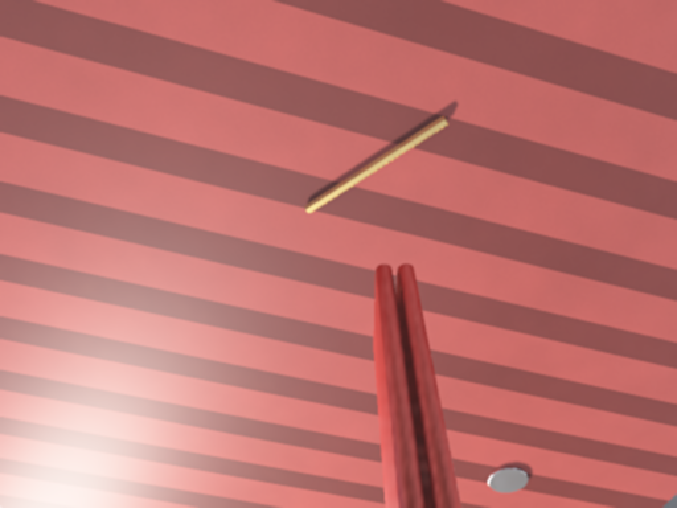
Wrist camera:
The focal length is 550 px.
(1) Of the surface at column 27, row 314 and the coin at column 508, row 479, which one is farther from the camera?
Solution: coin at column 508, row 479
(2) Is the separation between the surface at column 612, row 158 and the camera under 0.4 metres? (Y/N)
Solution: Y
(3) Tell me by how much the surface at column 406, row 229 is farther from the camera than the surface at column 366, row 25. (Unit: m) Leave out the unit.
Solution: 0.038
(4) Please compute the straight-line distance between the coin at column 508, row 479 and the surface at column 292, row 93. (Unit: m) Leave out the unit.
Solution: 0.219
(5) Compute the depth of the surface at column 536, row 330 in camera coordinates. (Unit: m) Leave out the unit.
Solution: 0.230
